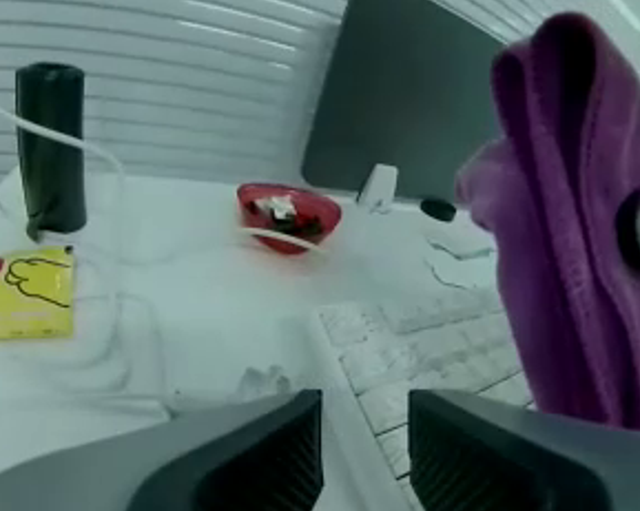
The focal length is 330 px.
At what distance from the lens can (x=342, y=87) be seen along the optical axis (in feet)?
1.055

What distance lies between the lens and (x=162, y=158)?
1.178ft

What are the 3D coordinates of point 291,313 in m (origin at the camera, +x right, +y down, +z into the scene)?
(-0.020, 0.039, 0.229)

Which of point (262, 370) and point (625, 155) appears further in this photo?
point (262, 370)

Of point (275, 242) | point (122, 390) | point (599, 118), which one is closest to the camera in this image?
point (599, 118)

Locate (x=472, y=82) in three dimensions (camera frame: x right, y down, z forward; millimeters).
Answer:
(188, -218, 359)

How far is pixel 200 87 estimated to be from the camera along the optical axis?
33.0 cm

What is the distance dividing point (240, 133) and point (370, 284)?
234 millimetres

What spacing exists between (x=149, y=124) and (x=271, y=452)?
36.7 cm

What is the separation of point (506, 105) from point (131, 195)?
1.054 feet

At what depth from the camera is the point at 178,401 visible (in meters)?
0.144

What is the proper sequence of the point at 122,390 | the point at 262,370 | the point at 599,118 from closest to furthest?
the point at 599,118 → the point at 122,390 → the point at 262,370

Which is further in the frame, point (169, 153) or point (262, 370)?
point (169, 153)

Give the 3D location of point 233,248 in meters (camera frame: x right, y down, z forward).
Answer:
(-0.071, -0.005, 0.274)

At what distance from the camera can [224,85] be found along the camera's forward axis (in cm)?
33.7

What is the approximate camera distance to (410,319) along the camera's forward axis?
18.2cm

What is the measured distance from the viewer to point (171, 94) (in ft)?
1.065

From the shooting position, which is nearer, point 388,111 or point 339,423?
point 339,423

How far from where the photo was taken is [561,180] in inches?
2.81

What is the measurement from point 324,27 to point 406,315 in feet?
1.083

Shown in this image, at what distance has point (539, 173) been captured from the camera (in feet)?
0.249

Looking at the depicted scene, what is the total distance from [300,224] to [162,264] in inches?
4.83

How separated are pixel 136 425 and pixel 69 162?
0.178 metres
